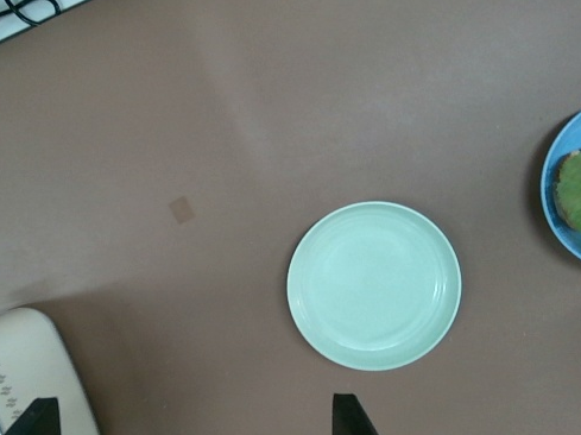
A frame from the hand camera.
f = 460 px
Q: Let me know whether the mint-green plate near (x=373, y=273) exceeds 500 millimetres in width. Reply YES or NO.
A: NO
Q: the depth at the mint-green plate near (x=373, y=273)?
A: approximately 55.1 centimetres
